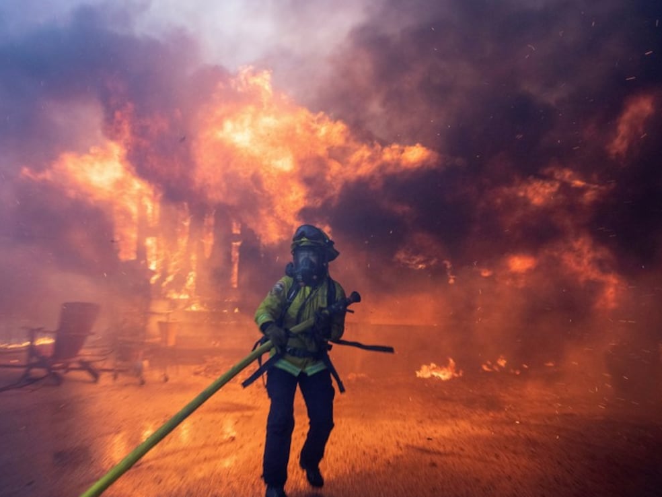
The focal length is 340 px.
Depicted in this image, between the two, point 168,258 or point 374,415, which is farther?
point 168,258

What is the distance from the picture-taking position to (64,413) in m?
5.21

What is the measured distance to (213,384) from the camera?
9.07ft

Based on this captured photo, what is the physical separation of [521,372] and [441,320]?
3.45 meters

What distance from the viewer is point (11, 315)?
15916 millimetres

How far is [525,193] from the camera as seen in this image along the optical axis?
38.7ft

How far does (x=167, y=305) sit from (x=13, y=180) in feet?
37.8

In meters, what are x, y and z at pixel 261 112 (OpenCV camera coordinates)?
(-2.64, -5.11, 12.47)

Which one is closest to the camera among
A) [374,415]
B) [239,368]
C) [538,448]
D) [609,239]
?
[239,368]

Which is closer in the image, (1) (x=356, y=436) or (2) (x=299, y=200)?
(1) (x=356, y=436)

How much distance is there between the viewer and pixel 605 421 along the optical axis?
5622mm

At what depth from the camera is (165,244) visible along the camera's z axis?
15.3m

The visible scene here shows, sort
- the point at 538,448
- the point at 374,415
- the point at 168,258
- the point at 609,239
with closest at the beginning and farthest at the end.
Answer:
the point at 538,448
the point at 374,415
the point at 609,239
the point at 168,258

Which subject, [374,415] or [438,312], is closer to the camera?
[374,415]

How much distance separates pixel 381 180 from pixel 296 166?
10.8 ft

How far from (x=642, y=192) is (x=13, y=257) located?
88.4ft

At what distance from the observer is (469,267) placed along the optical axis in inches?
498

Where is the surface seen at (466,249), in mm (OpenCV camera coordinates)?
(4847, 28, 12596)

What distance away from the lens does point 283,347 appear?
123 inches

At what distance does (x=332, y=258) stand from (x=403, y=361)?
23.2 feet

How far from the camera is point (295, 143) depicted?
41.6 ft

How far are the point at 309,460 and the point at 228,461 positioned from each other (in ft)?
3.63

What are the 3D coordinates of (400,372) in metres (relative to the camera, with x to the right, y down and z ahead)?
(1.74, 3.16, 8.75)
